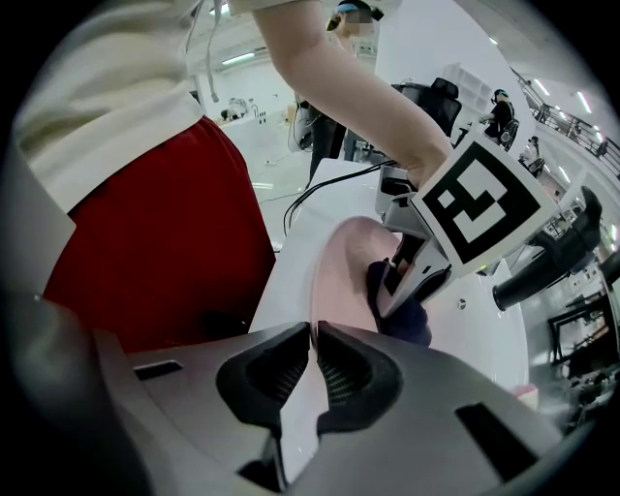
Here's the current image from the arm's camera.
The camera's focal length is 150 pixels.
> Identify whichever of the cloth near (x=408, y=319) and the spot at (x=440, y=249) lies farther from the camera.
cloth near (x=408, y=319)
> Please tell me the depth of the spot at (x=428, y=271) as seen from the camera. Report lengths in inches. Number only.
4.3
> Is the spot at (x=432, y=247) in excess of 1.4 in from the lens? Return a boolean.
True
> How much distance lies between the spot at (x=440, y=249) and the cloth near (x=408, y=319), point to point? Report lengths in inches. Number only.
3.8
